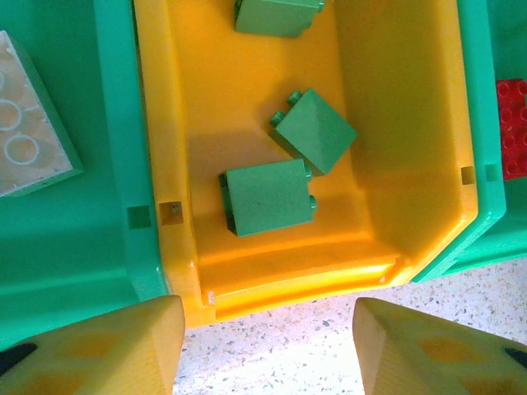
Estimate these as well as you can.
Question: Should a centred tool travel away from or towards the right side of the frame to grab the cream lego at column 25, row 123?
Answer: away from

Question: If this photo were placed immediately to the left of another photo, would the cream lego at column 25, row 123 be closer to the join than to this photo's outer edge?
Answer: no

